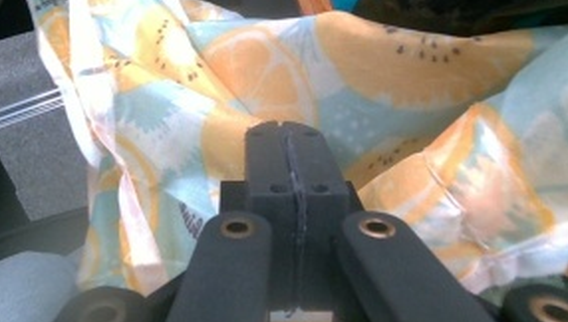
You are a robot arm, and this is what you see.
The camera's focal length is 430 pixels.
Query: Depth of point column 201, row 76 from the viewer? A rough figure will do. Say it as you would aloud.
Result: sixteen centimetres
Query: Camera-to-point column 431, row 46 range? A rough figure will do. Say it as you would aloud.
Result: fifteen centimetres
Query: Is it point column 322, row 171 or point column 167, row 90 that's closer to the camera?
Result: point column 322, row 171
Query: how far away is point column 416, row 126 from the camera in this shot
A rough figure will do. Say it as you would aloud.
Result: sixteen centimetres
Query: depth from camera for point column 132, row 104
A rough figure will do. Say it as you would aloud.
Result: fourteen centimetres
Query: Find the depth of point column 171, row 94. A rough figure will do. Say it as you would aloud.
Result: fourteen centimetres
